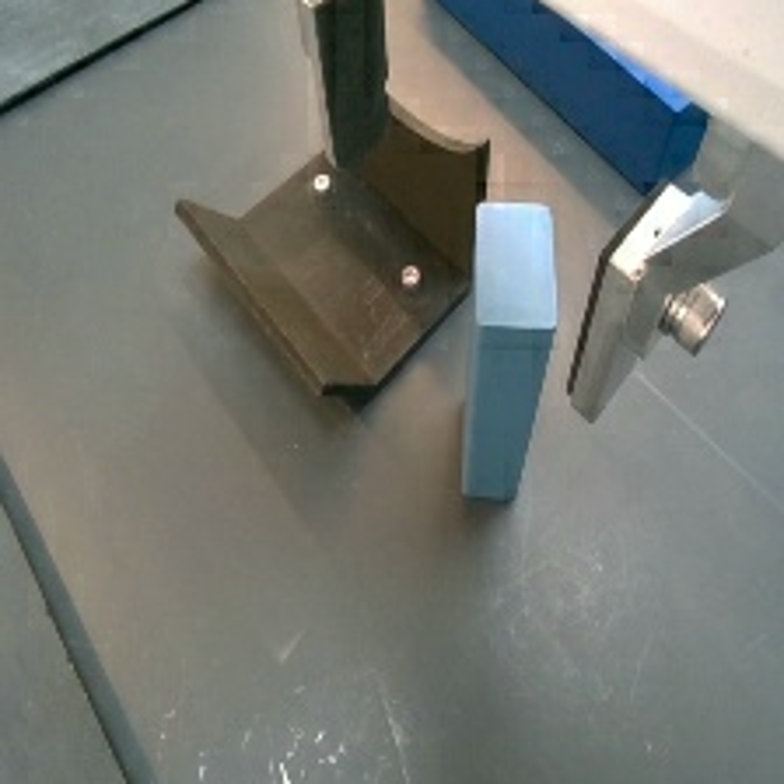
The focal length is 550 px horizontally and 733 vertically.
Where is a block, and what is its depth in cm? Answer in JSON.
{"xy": [516, 281], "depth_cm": 17.6}
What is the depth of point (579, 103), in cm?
34.6
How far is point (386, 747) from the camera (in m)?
0.208
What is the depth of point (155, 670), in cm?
21.9
